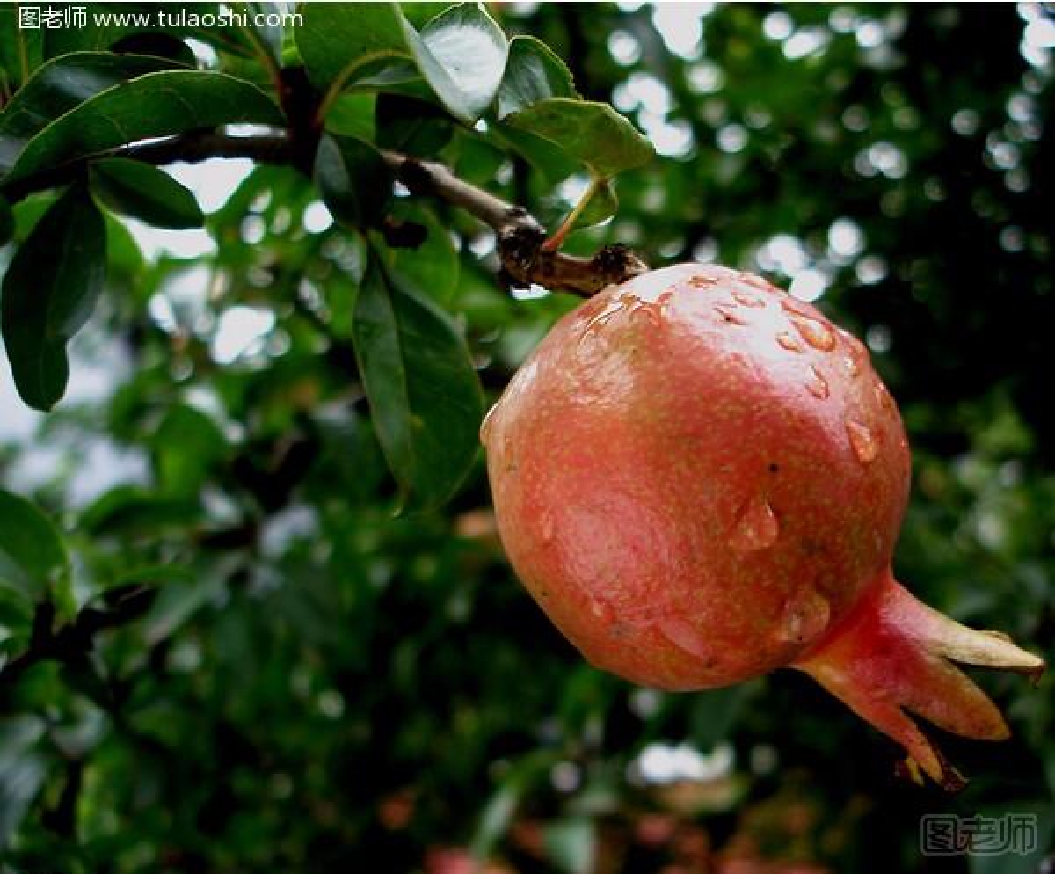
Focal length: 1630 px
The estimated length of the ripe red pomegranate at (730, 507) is 97mm.
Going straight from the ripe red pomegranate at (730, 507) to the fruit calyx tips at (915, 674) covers 49mm.
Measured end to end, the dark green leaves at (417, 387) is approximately 50mm.
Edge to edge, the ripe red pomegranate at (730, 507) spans 66mm.
